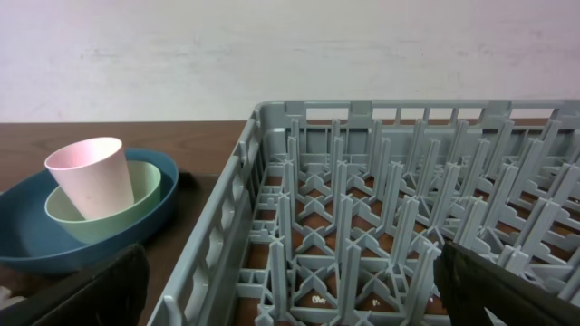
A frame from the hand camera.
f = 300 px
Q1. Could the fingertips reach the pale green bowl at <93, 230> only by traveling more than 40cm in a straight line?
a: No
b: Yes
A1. a

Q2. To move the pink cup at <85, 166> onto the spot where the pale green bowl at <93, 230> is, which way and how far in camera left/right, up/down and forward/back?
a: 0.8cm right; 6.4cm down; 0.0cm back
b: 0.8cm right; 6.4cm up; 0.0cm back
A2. a

